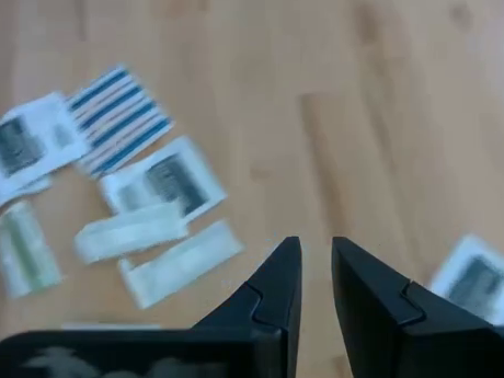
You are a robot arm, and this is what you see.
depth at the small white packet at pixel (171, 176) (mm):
208
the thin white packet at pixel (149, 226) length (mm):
58
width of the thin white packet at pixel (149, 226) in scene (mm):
22
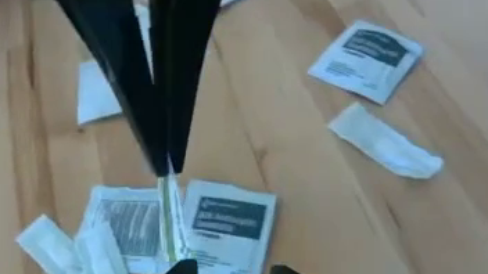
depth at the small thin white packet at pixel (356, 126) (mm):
250
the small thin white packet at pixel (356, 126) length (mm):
59
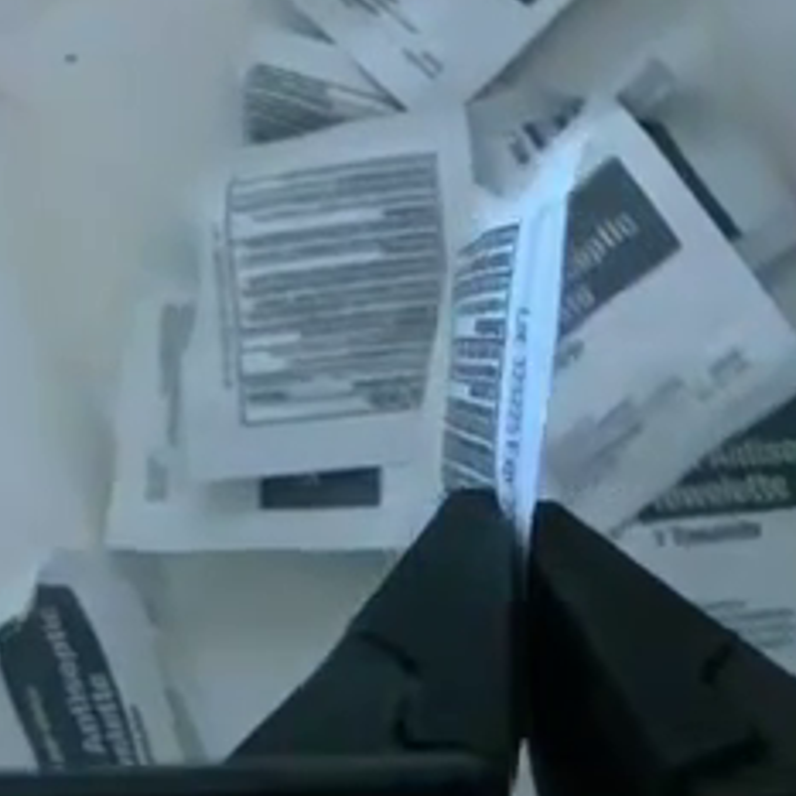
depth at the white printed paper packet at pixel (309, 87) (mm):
192
